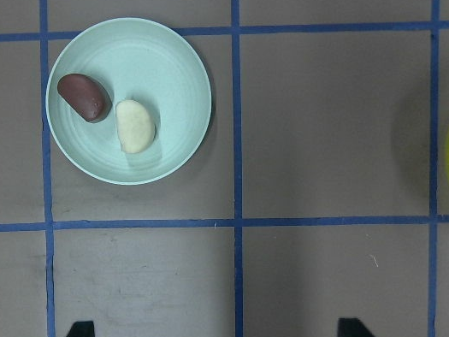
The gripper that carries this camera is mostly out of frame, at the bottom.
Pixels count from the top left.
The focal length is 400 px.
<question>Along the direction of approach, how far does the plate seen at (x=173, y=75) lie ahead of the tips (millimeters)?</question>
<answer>353 millimeters</answer>
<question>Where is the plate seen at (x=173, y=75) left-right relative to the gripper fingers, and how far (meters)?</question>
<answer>left by 0.025 meters</answer>
